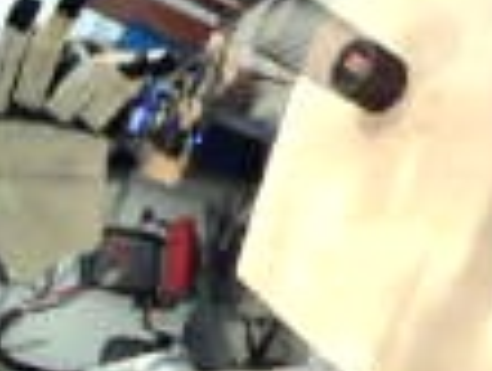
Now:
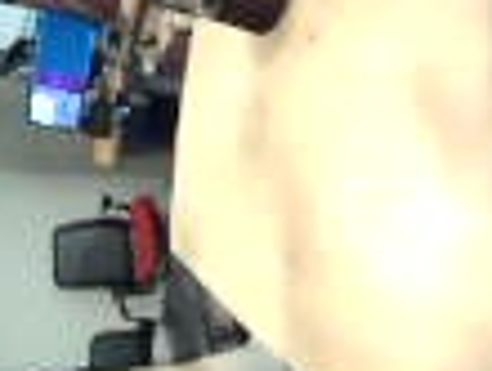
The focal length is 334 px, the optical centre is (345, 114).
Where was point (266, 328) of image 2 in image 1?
[339, 352]
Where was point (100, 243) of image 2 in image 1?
[135, 253]
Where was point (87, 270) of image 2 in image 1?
[120, 276]
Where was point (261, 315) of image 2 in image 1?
[337, 341]
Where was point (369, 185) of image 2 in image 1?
[459, 247]
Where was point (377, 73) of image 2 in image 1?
[476, 168]
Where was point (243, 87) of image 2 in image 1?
[347, 153]
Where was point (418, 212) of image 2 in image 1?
out of view
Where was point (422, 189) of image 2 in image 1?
out of view
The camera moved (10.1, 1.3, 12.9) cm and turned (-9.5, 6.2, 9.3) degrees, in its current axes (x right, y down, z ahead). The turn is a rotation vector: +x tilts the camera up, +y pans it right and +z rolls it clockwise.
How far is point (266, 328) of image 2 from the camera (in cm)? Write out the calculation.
Same point in image 1: (339, 352)
Lens distortion: too large to triangulate
Depth by eye ≈ 40.7 cm
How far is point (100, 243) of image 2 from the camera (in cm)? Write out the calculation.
Same point in image 1: (135, 253)
Lens distortion: too large to triangulate
Depth by eye ≈ 176.0 cm
